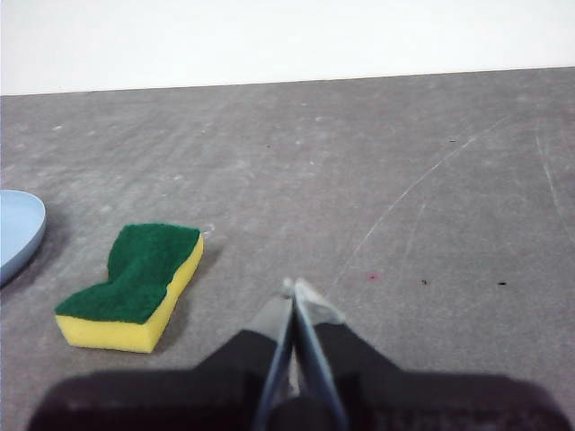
Q: Estimate, in the real 3D scene, the distance from the point at <333, 289> to the point at <13, 255>. Report lengths in centimetres. Roughly is fine.
A: 26 centimeters
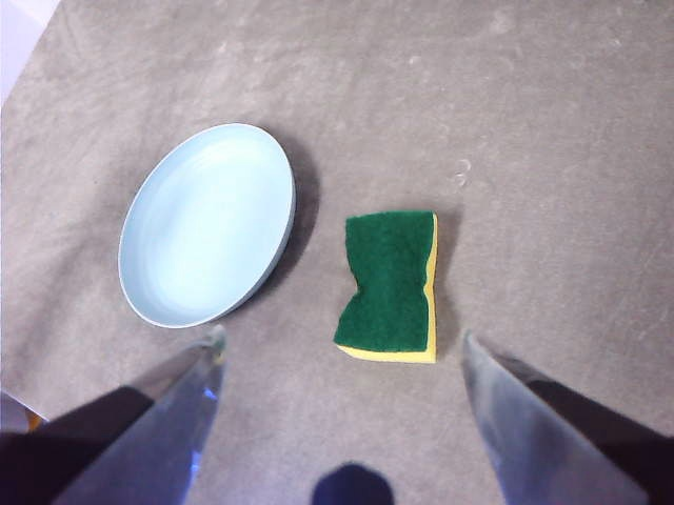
Q: Estimate, in the real 3D scene, the distance from the plate located at <206, 224> to the cloth located at <388, 285>. Report lengths in centimetres. Roughly is fine.
A: 22 centimeters
